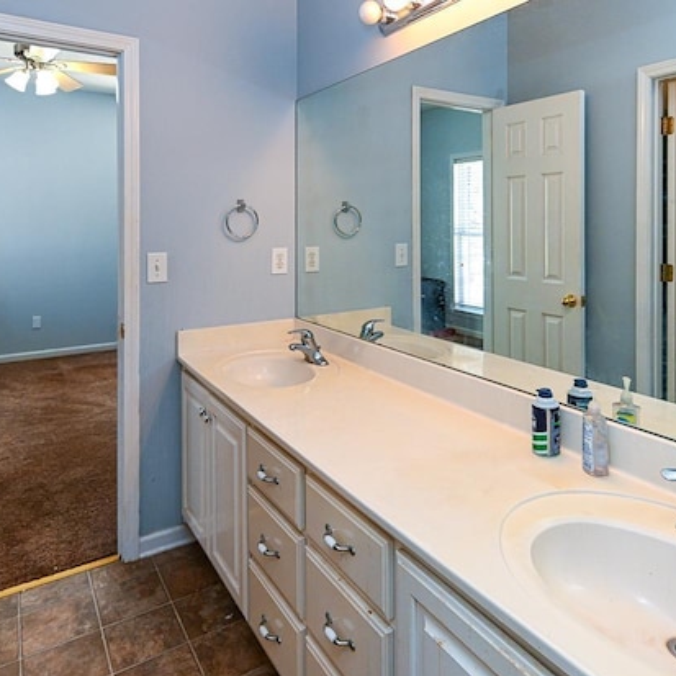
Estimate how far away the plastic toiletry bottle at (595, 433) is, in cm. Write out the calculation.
Edge pixels: (595, 399), (595, 476)
Actual size: about 16.0 cm
Size in the image = 476 - 399 = 77 px
Focal length: about 610 px
Depth = focal length * actual size / size in the image = 610 * 16.0 / 77 = 126.8 cm
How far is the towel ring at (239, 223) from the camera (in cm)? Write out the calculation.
Edge pixels: (253, 207), (227, 237)
Actual size: about 16.2 cm
Size in the image = sqrt((253 - 227)^2 + (237 - 207)^2) = 40 px
Depth = focal length * actual size / size in the image = 610 * 16.2 / 40 = 247.1 cm
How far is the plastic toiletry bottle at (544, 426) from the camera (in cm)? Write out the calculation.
Edge pixels: (545, 387), (545, 457)
Actual size: about 15.5 cm
Size in the image = 457 - 387 = 70 px
Depth = focal length * actual size / size in the image = 610 * 15.5 / 70 = 135.1 cm
